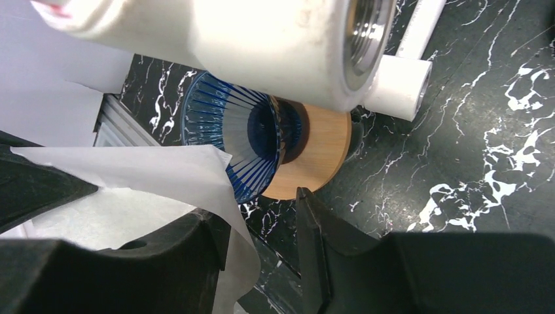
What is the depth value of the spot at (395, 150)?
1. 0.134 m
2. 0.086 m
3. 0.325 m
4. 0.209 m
3

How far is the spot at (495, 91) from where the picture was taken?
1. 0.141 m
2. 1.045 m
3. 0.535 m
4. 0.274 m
4

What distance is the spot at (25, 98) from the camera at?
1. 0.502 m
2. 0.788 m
1

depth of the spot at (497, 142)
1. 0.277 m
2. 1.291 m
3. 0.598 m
1

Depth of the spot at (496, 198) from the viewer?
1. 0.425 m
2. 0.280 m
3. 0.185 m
2

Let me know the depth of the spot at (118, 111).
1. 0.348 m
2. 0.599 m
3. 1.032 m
2

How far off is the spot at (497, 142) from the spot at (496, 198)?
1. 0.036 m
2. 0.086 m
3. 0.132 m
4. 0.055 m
4

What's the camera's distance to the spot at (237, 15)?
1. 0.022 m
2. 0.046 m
2

